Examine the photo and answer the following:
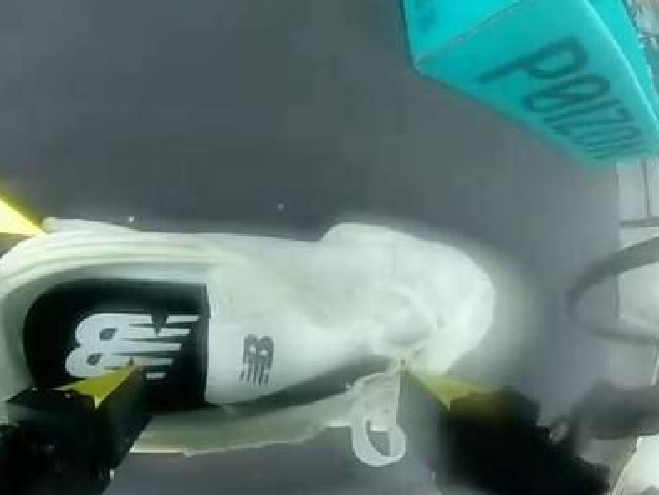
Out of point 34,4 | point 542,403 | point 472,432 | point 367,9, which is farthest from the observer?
point 542,403

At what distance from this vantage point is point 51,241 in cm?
9.5

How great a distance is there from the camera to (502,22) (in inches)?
7.07

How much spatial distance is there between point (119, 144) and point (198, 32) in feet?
0.289

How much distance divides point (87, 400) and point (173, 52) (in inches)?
7.60

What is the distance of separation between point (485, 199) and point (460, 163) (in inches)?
1.74

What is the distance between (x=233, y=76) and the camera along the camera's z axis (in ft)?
0.629

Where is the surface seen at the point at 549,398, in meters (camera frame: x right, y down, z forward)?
(0.315, 0.206, 0.390)

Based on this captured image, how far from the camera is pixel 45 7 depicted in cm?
13.0

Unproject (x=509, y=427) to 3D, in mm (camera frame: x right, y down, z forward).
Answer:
(43, 41, 66)

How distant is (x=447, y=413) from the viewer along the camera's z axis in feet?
0.261

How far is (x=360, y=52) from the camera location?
23.5 centimetres

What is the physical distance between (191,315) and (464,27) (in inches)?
9.83

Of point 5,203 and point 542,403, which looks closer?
point 5,203

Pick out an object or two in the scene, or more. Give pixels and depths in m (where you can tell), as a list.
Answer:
- teal box (524,7): 0.158 m
- shoe (241,325)

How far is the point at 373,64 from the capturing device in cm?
24.0

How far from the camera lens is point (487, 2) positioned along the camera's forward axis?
177 mm

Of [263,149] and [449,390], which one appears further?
[263,149]
